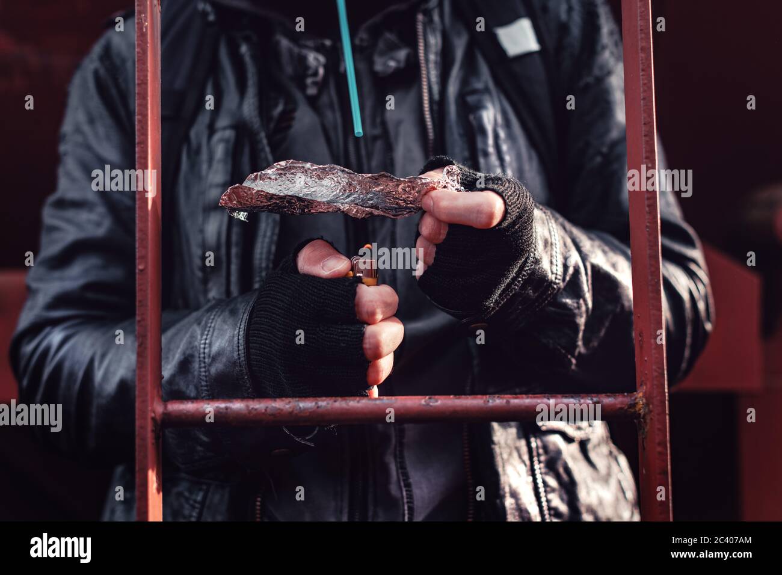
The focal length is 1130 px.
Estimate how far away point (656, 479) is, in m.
0.90
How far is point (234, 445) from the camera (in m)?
1.09
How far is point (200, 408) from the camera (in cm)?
88.8
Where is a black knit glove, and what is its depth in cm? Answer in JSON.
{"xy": [481, 251], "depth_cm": 92.1}
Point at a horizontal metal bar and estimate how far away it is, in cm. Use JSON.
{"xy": [382, 409], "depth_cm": 86.7}
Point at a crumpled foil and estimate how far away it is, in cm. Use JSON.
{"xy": [332, 190], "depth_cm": 91.1}
